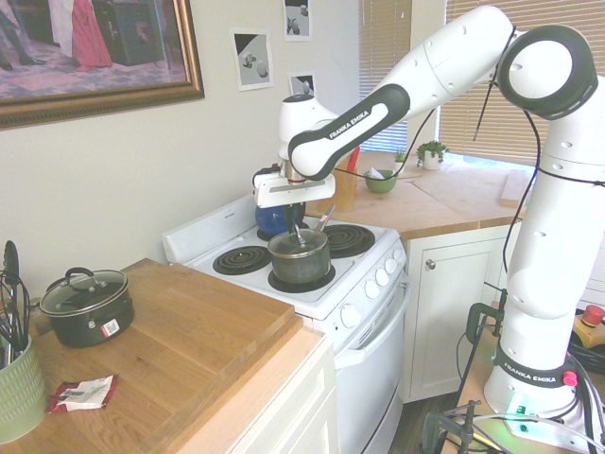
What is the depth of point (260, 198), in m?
0.88
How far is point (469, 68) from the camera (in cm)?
57.4
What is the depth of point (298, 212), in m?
0.95
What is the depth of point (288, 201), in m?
0.92
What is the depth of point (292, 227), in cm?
97.3
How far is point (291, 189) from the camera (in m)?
0.90
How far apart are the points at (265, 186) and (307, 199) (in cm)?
11.8
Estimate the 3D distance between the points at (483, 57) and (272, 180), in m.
0.48
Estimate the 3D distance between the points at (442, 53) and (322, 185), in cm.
41.7
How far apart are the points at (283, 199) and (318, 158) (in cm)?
22.8
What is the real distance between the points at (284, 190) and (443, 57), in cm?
44.5
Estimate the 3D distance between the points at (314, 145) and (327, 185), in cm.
24.1
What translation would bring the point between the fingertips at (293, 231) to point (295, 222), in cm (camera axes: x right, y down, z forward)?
0.5, -2.2, -2.0
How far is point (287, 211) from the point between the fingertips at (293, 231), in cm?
7.6
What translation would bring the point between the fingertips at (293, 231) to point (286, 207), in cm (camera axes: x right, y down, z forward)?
-1.5, -5.9, -6.3
